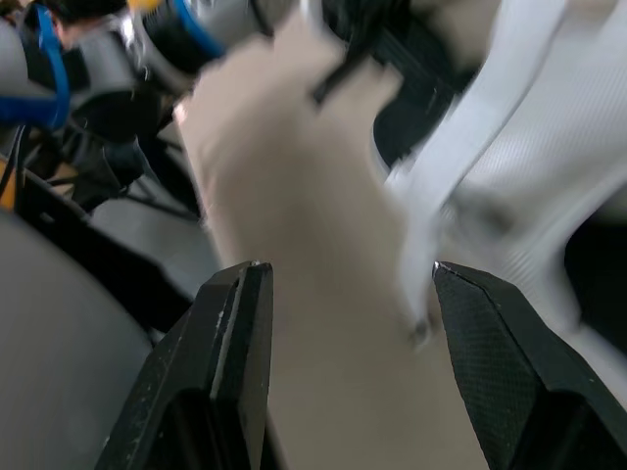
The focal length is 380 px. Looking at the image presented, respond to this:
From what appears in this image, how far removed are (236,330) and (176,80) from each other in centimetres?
28.0

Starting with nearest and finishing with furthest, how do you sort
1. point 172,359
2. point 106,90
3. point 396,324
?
1. point 172,359
2. point 396,324
3. point 106,90

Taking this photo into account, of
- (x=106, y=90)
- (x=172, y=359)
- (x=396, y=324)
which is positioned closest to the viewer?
(x=172, y=359)

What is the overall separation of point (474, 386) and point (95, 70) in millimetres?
314

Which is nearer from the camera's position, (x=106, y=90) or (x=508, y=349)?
(x=508, y=349)

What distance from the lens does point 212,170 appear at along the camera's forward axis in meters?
0.364

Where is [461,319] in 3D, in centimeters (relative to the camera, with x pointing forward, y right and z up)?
(8.6, 3.4, -1.9)

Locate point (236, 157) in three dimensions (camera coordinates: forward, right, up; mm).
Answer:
(353, -71, 72)

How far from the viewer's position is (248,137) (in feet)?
1.181

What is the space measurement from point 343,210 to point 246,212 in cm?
9.1

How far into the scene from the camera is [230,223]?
0.999 ft

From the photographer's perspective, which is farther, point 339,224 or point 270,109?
point 270,109

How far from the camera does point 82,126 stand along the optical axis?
28.2 centimetres

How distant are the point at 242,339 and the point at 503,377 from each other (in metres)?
0.046

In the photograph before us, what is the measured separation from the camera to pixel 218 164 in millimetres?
362

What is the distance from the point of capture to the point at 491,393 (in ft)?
0.233

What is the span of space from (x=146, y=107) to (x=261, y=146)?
0.097m

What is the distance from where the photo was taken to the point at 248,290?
0.075m

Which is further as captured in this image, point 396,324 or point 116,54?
point 116,54

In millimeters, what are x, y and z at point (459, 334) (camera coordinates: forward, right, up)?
(88, 34, -23)

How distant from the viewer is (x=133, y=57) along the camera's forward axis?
0.285 meters

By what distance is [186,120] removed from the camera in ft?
1.466

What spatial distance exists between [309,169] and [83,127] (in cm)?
17.1
